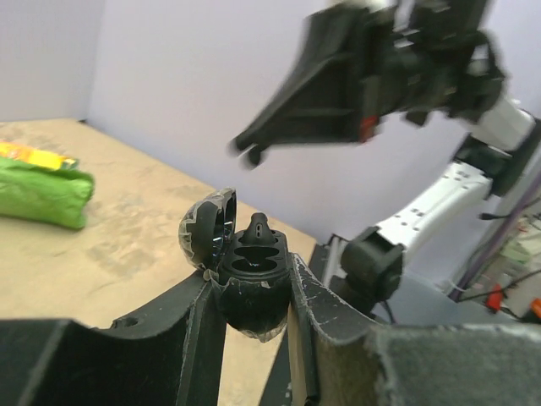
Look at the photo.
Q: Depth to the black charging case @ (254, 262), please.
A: 12.2 centimetres.
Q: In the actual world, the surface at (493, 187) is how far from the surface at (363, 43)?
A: 40.1 centimetres.
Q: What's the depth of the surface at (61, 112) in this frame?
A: 80.9 centimetres.
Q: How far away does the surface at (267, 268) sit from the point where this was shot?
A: 12.2 centimetres.
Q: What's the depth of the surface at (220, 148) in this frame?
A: 81.6 centimetres.
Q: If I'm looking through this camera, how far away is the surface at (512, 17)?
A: 58.7 centimetres.
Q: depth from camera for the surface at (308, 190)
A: 79.2 centimetres.
